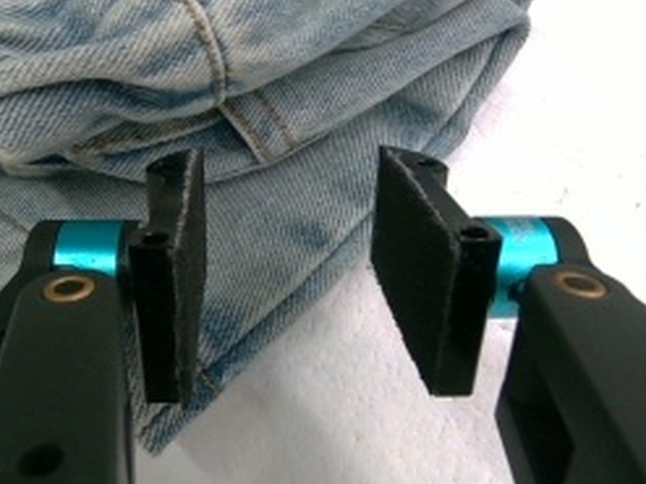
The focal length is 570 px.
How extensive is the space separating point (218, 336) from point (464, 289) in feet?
0.18

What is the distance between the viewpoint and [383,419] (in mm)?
127

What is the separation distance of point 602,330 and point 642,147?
12.2 centimetres

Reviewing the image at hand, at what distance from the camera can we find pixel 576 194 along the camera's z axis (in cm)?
16.2

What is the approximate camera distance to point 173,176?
0.305 ft

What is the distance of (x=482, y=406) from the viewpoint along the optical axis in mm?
132

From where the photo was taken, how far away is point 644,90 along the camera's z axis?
18.3 cm

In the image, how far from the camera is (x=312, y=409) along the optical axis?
126mm

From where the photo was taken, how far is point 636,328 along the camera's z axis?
0.07m

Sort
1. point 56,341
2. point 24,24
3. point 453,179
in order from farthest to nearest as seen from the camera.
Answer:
point 453,179
point 24,24
point 56,341

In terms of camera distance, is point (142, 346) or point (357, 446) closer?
point (142, 346)

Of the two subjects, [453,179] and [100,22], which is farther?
[453,179]

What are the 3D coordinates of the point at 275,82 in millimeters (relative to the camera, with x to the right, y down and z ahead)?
(-10, -34, 119)

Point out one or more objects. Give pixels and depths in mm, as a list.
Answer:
- jeans (87,32): 107 mm

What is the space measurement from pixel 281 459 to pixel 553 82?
13.5cm

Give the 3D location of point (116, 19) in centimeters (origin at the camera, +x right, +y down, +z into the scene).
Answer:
(-4.1, -4.4, 10.6)

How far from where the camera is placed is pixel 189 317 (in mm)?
87

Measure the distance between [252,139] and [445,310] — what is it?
0.06 meters
